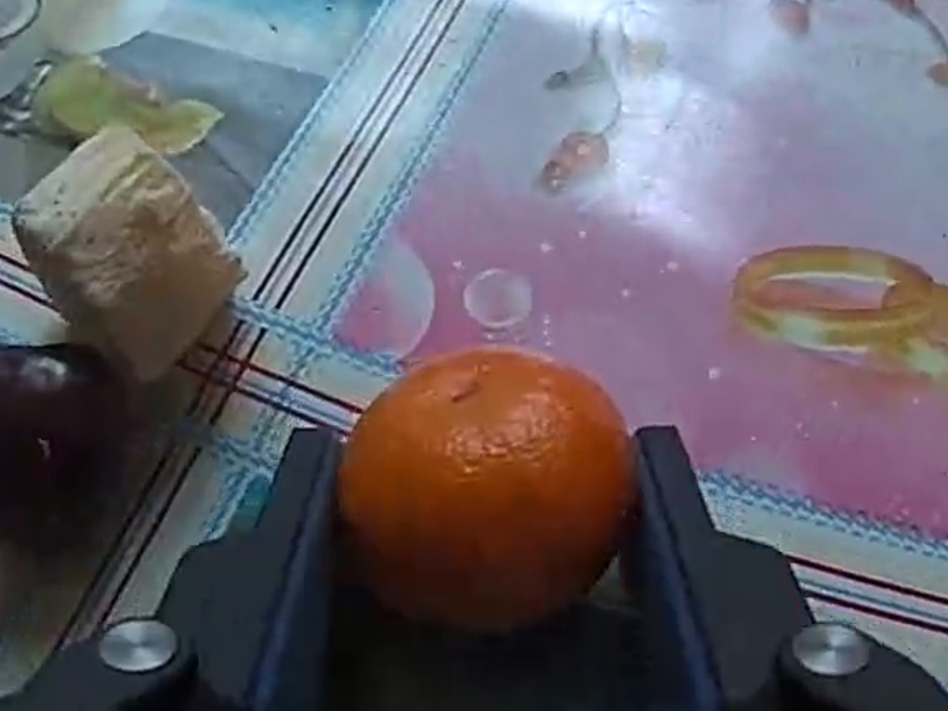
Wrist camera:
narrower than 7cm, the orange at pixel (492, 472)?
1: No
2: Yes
2
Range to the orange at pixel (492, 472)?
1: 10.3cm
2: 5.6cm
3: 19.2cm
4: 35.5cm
1
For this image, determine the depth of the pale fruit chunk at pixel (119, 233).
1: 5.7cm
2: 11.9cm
2
